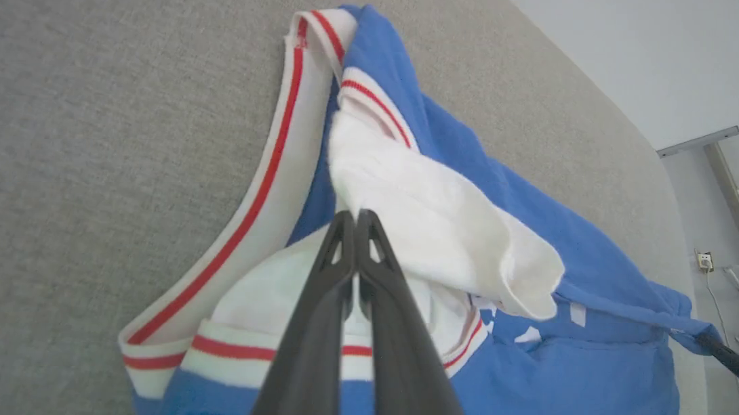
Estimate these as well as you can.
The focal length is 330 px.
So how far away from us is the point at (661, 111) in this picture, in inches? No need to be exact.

It's about 52 in away.

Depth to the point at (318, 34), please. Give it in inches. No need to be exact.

I'd estimate 7 in.

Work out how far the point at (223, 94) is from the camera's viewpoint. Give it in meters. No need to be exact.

Its depth is about 0.15 m.

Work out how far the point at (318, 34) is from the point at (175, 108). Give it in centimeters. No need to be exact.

About 8 cm.

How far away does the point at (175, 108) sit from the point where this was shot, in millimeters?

Its depth is about 133 mm.

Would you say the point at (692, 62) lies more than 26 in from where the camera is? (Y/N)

Y.

